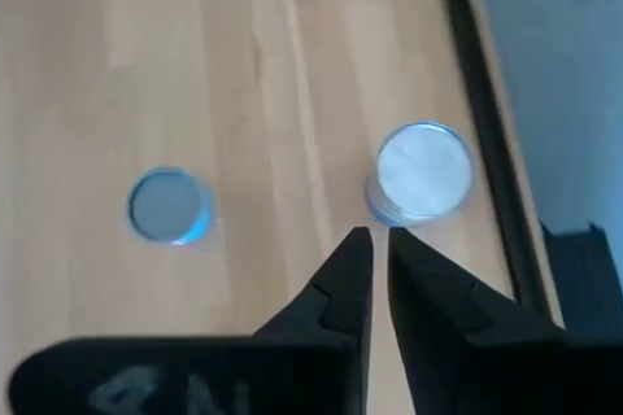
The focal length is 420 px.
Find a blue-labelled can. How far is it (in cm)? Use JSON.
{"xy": [171, 199], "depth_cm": 35.7}
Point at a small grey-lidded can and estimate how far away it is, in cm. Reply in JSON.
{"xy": [419, 182], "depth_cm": 29.1}
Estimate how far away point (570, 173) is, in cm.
125.4
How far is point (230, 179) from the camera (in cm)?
38.7
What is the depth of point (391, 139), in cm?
29.7
